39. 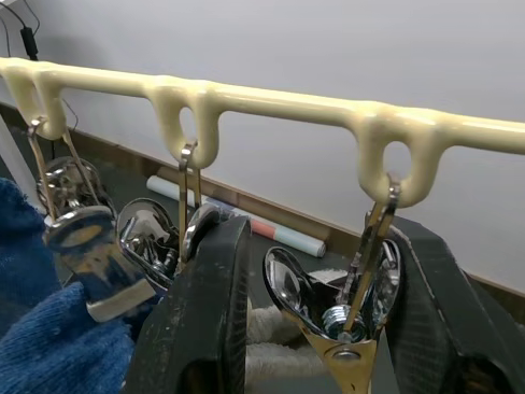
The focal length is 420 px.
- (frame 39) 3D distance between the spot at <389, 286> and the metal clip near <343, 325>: 1.4 cm
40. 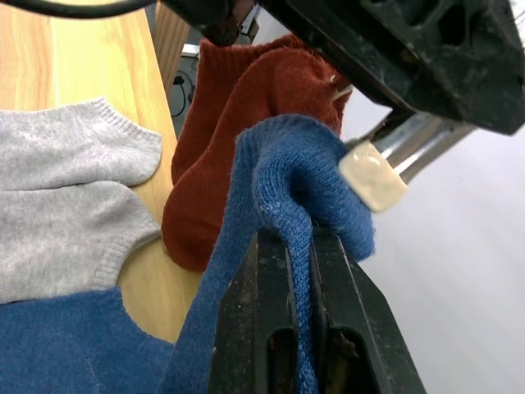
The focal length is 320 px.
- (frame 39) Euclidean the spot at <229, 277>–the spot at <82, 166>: 6.5 cm
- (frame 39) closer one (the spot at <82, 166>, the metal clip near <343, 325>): the metal clip near <343, 325>
